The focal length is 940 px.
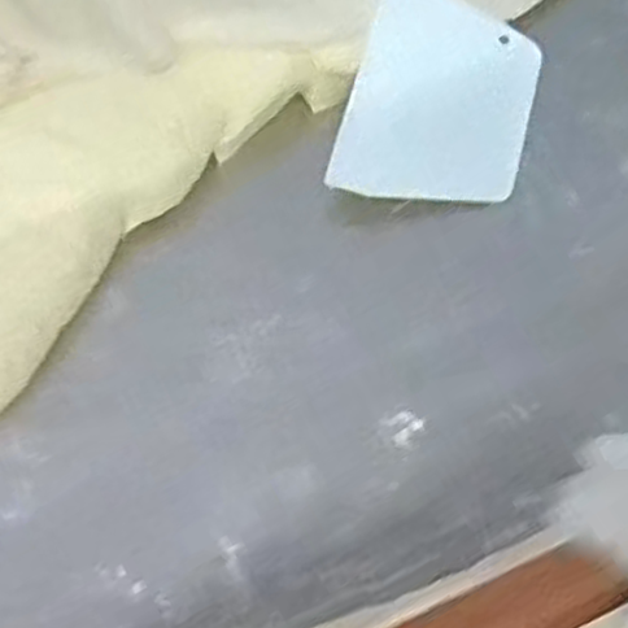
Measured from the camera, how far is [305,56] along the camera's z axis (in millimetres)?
679

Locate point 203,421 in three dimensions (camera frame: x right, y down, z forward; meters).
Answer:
(-0.067, 0.065, 0.579)

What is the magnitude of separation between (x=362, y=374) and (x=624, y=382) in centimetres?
16.1

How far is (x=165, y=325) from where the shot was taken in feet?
2.00

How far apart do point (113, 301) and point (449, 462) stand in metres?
0.24

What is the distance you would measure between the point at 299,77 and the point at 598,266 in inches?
9.97

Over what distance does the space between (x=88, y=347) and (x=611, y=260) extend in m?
0.34

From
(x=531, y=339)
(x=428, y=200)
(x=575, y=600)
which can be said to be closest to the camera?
(x=575, y=600)

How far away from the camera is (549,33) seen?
712 mm

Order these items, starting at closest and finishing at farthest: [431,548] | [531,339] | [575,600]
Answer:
[575,600] → [431,548] → [531,339]

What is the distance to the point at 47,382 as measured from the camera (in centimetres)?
59.4

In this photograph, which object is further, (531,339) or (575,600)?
(531,339)

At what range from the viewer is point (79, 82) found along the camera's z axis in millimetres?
628

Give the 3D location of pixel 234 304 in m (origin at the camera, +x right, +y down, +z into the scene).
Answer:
(-0.052, -0.006, 0.620)

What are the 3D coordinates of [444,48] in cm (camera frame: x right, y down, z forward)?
(9.6, -19.6, 68.7)

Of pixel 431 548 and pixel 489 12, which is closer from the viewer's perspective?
pixel 431 548

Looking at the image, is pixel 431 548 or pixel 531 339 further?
pixel 531 339

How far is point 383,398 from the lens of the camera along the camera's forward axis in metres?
0.58

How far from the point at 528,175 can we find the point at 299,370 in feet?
0.71

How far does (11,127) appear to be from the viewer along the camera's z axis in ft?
2.02

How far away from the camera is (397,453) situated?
0.56 meters

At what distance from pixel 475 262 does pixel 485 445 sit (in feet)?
0.44

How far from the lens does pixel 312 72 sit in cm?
68.2
